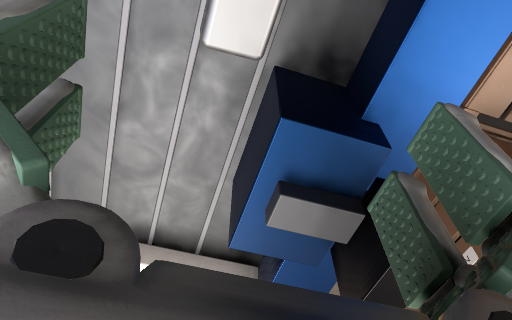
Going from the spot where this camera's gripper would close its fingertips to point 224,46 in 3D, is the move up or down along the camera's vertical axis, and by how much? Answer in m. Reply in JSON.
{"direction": "up", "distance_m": 0.085}

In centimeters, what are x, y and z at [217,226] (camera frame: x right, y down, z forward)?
(-5.3, 9.2, 51.8)

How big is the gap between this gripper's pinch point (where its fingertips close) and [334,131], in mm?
187

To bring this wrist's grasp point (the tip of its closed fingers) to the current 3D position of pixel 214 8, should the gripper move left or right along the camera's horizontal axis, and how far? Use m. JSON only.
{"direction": "left", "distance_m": 0.033}

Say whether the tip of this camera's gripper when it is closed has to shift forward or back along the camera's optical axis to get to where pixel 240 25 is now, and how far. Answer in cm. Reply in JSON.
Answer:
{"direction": "forward", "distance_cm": 19.1}

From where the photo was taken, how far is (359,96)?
35.7 cm

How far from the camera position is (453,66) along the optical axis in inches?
12.33

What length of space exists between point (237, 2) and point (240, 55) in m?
0.046

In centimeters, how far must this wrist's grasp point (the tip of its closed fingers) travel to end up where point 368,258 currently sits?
22.3

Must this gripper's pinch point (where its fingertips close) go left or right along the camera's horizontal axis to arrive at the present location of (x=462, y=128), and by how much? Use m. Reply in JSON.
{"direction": "right", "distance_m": 0.062}

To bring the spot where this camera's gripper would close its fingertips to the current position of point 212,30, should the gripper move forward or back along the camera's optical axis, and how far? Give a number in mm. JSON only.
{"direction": "forward", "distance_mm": 190}

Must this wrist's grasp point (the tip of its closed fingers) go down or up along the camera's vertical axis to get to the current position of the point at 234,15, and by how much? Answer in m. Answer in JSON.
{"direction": "up", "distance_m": 0.107}

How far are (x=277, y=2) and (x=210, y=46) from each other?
2.67 inches

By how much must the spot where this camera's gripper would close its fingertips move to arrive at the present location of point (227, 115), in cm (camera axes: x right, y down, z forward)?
(-3.1, -3.6, 29.0)

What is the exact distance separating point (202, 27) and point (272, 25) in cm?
6.1

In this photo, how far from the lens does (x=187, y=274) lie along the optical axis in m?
0.044

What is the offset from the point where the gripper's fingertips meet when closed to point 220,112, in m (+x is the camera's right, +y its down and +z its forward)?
(-0.038, -0.039, 0.287)

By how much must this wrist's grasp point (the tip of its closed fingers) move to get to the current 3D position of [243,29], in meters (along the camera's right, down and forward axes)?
(-0.010, -0.098, 0.193)

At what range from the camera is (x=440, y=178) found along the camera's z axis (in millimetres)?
114

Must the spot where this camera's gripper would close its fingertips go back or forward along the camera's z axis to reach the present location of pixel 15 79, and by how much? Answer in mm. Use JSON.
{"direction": "back", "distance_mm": 48}
